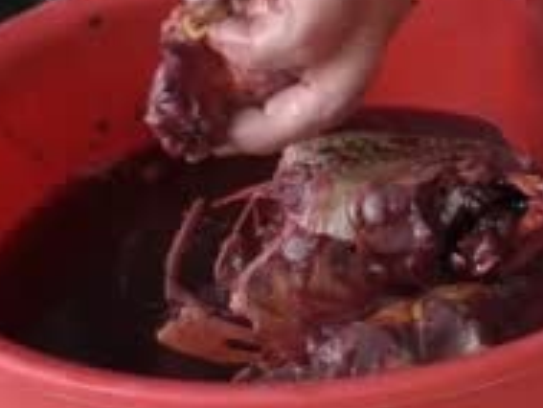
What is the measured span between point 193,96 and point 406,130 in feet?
0.52

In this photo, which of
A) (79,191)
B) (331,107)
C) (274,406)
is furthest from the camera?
(79,191)

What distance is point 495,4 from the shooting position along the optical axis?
0.78m

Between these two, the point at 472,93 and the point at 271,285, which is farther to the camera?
the point at 472,93

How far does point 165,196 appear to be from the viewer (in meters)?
0.77

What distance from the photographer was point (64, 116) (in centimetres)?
79

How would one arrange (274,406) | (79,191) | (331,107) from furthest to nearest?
1. (79,191)
2. (331,107)
3. (274,406)

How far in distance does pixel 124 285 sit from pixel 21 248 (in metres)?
0.06

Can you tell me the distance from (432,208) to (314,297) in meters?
0.06

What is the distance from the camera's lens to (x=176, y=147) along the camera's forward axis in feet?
2.26

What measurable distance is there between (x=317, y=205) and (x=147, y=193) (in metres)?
0.12

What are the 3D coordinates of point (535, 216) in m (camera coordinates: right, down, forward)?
(0.10, 0.01, 0.67)

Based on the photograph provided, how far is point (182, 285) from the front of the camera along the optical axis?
71 centimetres

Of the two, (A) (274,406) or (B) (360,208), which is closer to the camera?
(A) (274,406)

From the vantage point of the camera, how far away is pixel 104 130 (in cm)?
81

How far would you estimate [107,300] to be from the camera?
0.71 meters

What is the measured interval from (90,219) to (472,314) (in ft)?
0.71

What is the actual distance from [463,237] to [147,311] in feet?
0.44

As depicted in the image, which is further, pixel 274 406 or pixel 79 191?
pixel 79 191

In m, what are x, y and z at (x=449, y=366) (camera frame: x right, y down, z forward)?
(0.06, 0.05, 0.55)

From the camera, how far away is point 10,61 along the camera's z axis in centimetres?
77

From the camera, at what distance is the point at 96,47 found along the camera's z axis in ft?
2.62

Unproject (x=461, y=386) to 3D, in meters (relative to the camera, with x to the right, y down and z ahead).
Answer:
(0.06, 0.06, 0.55)
